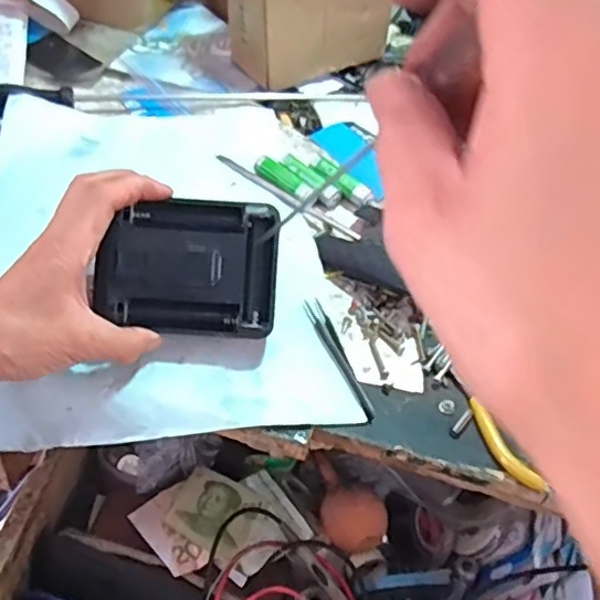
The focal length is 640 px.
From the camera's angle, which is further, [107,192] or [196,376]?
[196,376]

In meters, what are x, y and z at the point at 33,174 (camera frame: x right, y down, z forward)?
(-0.226, -0.107, 0.516)

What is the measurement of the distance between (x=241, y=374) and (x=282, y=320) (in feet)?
0.176

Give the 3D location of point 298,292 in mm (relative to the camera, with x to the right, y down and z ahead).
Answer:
(-3, -6, 468)

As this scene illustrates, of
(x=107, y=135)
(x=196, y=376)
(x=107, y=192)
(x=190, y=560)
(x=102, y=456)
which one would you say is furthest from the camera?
(x=107, y=135)

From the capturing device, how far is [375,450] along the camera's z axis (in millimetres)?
399

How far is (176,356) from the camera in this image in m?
0.414

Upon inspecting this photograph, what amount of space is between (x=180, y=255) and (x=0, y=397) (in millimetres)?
145

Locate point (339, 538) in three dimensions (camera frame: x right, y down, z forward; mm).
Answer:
(27, 181, 500)

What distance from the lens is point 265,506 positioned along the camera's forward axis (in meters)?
0.498

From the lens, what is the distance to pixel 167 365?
1.341ft

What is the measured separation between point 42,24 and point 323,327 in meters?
0.515

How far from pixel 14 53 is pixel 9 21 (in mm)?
58

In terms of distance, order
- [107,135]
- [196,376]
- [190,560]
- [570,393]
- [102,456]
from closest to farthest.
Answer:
[570,393] < [196,376] < [190,560] < [102,456] < [107,135]

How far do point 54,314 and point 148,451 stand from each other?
0.555 feet

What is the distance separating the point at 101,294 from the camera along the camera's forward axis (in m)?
0.390

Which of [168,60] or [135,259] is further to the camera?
[168,60]

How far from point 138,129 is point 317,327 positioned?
0.285m

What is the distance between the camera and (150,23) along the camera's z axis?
73.5cm

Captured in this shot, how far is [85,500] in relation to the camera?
1.656ft

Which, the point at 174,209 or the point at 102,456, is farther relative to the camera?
the point at 102,456

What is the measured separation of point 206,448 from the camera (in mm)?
529

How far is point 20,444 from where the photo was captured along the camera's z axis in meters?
0.396
